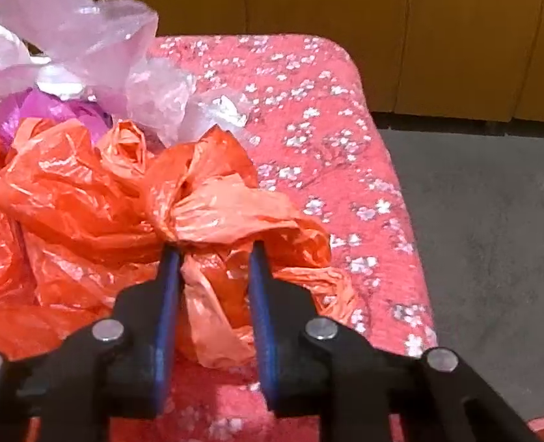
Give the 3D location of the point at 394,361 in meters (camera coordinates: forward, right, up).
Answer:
(0.080, 0.027, -0.031)

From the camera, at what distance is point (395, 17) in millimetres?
821

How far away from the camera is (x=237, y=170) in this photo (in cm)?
12.4

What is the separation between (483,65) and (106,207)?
1055mm

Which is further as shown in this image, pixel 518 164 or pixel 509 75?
pixel 518 164

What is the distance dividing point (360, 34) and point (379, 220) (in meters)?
0.806

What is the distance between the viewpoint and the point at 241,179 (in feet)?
0.409

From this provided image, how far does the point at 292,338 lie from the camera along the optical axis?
82 mm

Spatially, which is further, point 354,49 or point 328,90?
point 354,49

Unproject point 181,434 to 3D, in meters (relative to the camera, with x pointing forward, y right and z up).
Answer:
(0.135, -0.031, -0.083)

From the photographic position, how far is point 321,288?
12.6cm

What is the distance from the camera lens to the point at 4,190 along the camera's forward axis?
11.1 cm

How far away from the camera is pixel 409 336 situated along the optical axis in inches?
6.45

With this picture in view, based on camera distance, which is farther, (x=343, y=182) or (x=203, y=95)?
(x=203, y=95)

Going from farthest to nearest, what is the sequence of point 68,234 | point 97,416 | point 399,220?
point 399,220
point 68,234
point 97,416

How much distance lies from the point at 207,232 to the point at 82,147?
0.052 m

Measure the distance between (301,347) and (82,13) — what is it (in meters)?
0.146

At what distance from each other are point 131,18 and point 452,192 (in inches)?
36.42

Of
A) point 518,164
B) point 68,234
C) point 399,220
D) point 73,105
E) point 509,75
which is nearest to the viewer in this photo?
point 68,234

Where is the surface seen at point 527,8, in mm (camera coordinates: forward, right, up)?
(744, 667, 481)

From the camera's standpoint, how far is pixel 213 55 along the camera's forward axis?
0.329m

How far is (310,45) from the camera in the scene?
0.340m

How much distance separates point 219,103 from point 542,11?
97.7 centimetres
